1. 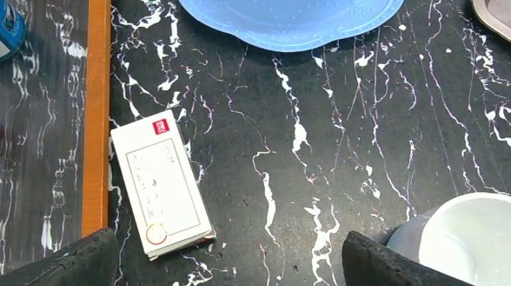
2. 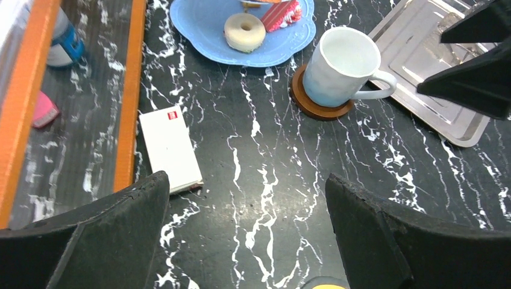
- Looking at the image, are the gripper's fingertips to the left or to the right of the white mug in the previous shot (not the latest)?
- Left.
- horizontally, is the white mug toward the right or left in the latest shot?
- Right.
